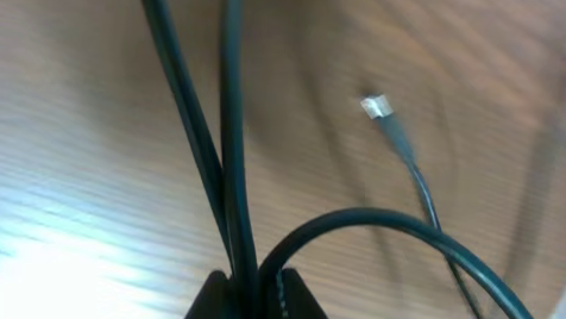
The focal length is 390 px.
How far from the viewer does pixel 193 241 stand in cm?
18.2

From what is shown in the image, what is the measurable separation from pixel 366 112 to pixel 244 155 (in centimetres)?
7.3

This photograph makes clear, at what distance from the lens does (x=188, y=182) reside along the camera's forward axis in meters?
0.177

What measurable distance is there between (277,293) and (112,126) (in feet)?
0.379

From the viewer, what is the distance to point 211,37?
0.172 m

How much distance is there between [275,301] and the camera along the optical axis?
0.259 feet

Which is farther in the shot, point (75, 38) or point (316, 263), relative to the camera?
point (316, 263)

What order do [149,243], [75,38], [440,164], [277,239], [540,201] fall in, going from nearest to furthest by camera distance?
[75,38]
[149,243]
[277,239]
[440,164]
[540,201]

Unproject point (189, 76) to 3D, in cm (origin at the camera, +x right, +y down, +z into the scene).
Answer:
(-4.2, -3.7, 16.8)

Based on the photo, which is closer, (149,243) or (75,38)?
(75,38)

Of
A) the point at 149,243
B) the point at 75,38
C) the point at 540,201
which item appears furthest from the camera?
the point at 540,201

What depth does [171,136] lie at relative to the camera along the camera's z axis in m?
0.171

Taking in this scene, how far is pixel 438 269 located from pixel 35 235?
222 millimetres

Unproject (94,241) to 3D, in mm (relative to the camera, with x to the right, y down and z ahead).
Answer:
(-83, 36, 164)

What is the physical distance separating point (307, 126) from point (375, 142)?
0.043 m

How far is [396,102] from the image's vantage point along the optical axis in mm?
219

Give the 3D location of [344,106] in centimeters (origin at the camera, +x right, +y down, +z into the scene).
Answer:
(3.2, -2.8, 20.5)

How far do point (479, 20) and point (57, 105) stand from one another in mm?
233

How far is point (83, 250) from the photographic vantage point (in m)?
0.162

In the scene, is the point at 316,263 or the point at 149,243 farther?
the point at 316,263

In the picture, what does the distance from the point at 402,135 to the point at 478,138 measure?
59mm

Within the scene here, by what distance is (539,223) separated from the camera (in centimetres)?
28.3

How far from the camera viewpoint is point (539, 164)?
0.902 feet
